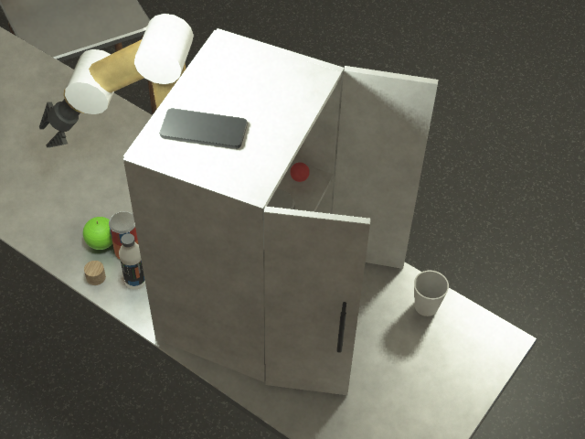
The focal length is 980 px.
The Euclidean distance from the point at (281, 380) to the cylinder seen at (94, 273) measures 53 cm.
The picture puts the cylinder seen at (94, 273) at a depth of 234 cm.
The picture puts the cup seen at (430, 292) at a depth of 234 cm.
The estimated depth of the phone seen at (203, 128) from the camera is 182 cm.
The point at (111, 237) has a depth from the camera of 239 cm.
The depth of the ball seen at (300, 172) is 212 cm.
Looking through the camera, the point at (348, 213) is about 228 cm away.
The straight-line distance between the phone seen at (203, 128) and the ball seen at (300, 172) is 36 cm.
